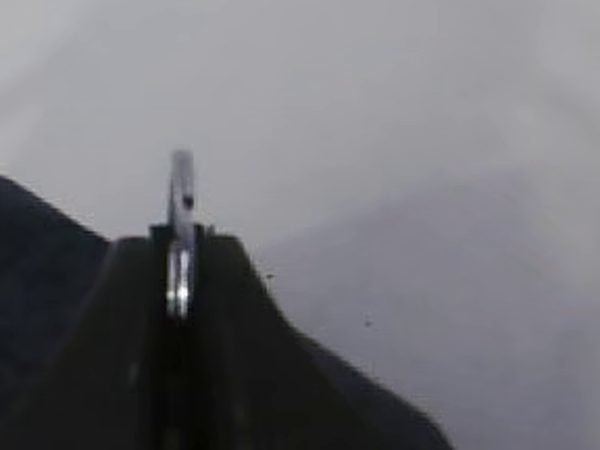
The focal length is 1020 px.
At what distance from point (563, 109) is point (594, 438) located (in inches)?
4.54

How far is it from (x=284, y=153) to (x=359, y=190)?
0.029m

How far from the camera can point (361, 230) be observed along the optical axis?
35.7 cm

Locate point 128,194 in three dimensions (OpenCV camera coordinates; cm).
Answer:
(-5.9, -1.0, 35.1)

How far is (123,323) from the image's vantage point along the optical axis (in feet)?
0.313

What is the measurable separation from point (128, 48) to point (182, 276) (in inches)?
11.08

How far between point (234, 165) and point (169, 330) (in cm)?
25.8

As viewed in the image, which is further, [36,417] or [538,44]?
[538,44]

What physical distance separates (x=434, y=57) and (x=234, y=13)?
0.252ft

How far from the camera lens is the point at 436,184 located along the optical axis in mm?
367

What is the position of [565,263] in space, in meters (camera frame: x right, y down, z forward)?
(0.088, 0.012, 0.362)

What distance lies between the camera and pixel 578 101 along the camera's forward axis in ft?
1.270

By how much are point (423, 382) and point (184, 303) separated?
24.6 cm

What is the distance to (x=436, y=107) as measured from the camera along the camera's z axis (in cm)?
37.9

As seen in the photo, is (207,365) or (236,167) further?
(236,167)

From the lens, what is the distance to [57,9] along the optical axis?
376 millimetres

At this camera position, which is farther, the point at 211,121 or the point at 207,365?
the point at 211,121

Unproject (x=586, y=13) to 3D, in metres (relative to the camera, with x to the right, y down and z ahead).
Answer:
(0.110, -0.082, 0.402)

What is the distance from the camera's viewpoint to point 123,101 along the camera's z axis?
1.195 ft

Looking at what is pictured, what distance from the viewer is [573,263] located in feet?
1.189

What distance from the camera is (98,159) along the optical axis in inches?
13.96
